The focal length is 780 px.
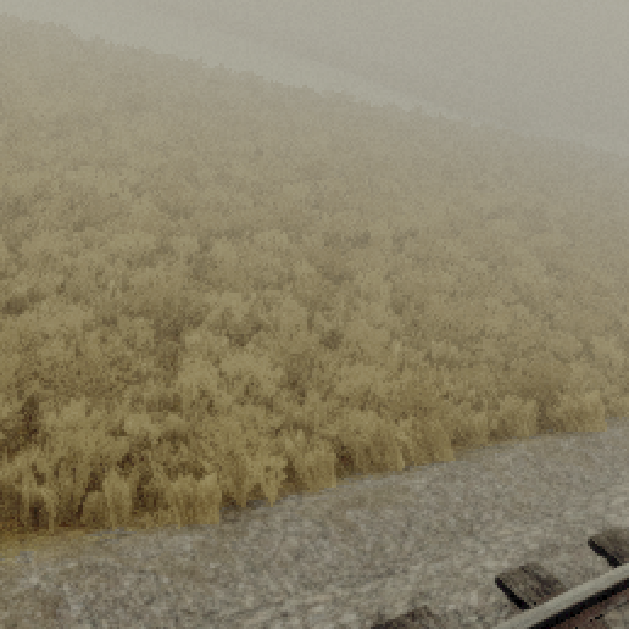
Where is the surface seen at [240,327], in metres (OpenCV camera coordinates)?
(-0.78, 0.07, 9.35)

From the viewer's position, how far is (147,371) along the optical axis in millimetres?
8222

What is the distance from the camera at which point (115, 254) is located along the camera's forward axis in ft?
33.7

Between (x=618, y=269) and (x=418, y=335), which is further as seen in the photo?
(x=618, y=269)

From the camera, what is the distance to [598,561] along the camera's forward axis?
19.9 ft

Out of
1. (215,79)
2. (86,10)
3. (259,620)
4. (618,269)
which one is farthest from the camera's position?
(86,10)

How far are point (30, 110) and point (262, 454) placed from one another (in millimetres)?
11741

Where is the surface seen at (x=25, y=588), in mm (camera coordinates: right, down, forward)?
(-1504, 1397, 4975)

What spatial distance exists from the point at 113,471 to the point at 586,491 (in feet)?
13.2

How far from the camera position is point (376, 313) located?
10.5 meters

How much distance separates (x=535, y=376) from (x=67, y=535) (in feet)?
17.2

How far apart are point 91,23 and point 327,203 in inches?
1268

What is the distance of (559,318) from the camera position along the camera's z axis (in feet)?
40.9

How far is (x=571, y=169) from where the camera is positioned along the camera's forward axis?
1201 inches

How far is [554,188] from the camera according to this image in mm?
24859

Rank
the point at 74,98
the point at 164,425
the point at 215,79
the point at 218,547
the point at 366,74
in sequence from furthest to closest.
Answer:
the point at 366,74 > the point at 215,79 > the point at 74,98 > the point at 164,425 > the point at 218,547

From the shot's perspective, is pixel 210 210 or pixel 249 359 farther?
pixel 210 210

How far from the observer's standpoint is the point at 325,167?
17560 mm

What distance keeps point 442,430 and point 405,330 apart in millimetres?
3173

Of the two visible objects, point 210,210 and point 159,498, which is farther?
point 210,210

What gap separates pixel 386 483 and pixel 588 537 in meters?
1.63

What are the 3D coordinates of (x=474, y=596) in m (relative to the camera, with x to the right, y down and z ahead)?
(1.07, 1.74, 5.42)

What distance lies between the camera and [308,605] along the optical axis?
16.9 ft
